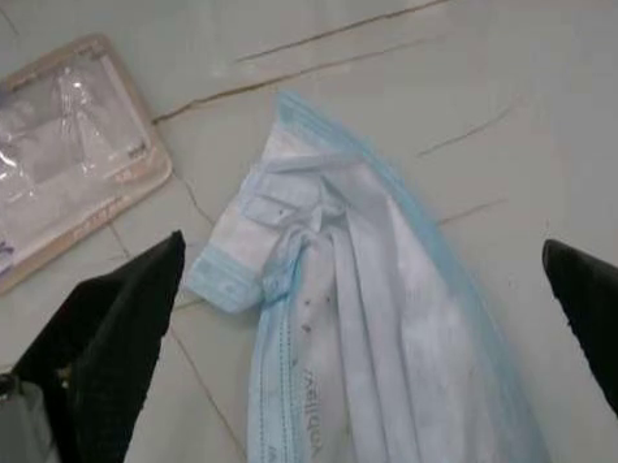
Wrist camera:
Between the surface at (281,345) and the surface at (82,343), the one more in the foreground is the surface at (82,343).
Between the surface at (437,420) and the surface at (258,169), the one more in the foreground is the surface at (437,420).
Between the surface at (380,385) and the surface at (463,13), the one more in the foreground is the surface at (380,385).
